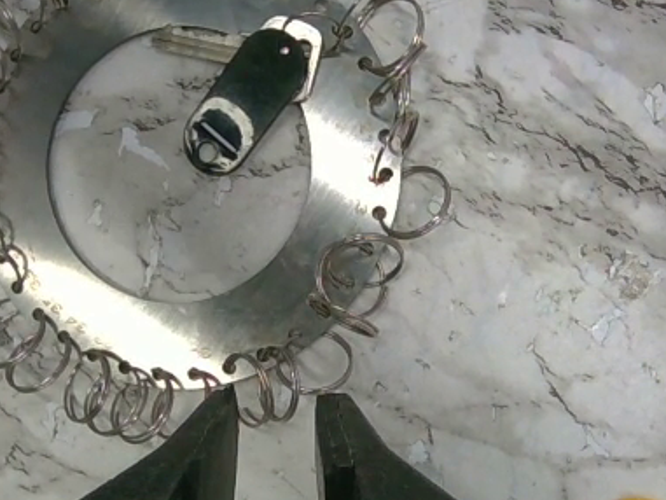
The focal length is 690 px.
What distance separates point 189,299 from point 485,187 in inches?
3.80

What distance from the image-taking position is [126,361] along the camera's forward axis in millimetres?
214

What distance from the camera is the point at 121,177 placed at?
221 millimetres

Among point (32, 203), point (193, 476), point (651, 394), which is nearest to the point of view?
point (193, 476)

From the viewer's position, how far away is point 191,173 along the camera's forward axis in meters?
0.219

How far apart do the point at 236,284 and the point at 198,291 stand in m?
0.013

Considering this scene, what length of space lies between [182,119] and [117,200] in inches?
1.30

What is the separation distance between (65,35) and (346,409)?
0.167 meters

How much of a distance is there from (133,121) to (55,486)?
0.121 metres

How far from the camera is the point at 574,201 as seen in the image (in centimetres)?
20.5

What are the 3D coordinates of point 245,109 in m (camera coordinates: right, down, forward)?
(-0.027, -0.042, 0.213)

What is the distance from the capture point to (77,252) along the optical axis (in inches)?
8.70

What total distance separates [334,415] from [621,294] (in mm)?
112

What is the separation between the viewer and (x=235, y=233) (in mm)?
215

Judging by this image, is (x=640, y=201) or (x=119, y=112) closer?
(x=640, y=201)

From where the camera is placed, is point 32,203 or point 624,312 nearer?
point 624,312

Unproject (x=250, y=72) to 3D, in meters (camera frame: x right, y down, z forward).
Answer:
(-0.025, -0.053, 0.213)

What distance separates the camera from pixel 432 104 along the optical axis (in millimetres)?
213

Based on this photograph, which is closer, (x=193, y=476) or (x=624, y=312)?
(x=193, y=476)

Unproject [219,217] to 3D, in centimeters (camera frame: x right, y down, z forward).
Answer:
(-3.6, -1.0, 21.6)

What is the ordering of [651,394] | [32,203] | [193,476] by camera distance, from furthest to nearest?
[32,203] > [651,394] > [193,476]

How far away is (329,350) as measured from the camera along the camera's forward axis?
208 millimetres

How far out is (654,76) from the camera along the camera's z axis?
0.207m
